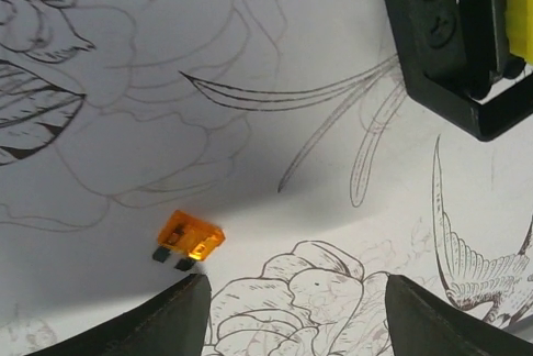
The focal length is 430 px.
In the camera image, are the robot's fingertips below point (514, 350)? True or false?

false

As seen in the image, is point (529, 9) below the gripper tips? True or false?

false

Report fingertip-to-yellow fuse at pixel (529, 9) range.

4.1 inches

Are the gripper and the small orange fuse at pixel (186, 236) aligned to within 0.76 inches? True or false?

false

